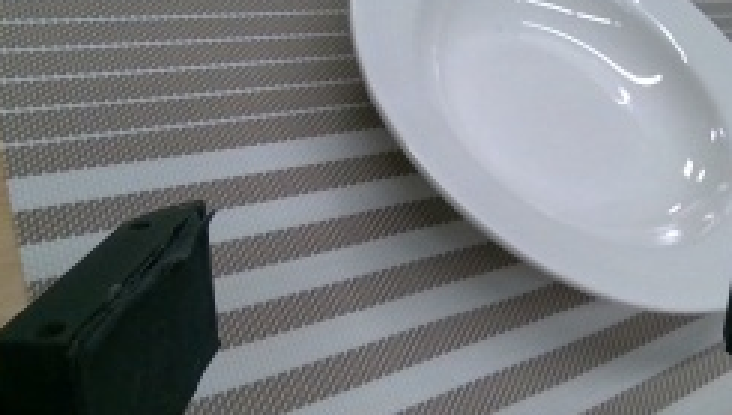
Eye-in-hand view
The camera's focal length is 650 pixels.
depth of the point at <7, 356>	65 mm
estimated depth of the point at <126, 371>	75 mm
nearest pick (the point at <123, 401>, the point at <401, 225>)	The point at <123, 401>
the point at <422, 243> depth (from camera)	232 mm
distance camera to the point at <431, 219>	238 mm
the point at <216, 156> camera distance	224 mm
